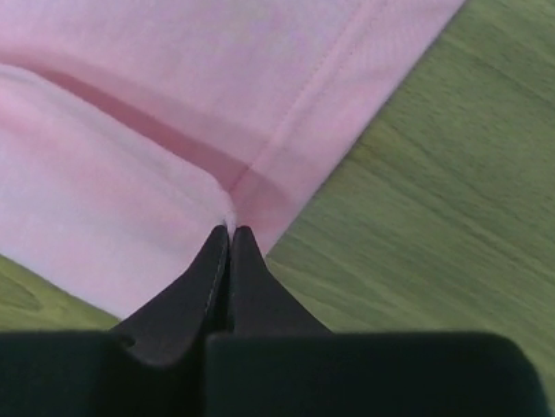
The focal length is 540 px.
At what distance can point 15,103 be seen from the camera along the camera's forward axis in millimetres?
172

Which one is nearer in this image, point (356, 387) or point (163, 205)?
point (356, 387)

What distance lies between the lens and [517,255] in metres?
0.19

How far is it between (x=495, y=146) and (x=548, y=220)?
0.112 feet

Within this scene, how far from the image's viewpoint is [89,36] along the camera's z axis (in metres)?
0.16

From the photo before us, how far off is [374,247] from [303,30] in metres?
0.08

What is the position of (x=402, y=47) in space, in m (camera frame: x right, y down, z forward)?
(0.037, -0.048, 0.159)

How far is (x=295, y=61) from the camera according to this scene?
163mm

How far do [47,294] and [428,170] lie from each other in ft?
0.50

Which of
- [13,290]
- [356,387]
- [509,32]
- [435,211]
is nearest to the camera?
[356,387]

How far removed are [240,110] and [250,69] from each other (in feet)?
0.04

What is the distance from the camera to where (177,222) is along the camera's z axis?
0.624ft

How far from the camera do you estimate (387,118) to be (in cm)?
17.1

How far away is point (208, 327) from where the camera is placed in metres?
0.09

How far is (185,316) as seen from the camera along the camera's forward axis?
88mm

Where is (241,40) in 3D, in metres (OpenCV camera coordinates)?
(-0.011, -0.051, 0.160)

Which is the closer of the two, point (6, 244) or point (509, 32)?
point (509, 32)

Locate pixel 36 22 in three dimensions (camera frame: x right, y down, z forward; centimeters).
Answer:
(-7.5, -5.7, 16.0)

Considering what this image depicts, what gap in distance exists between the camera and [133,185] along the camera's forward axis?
184 millimetres

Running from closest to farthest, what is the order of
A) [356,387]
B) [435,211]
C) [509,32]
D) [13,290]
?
[356,387] → [509,32] → [435,211] → [13,290]

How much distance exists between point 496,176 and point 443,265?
37mm

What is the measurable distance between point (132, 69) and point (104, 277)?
83 millimetres
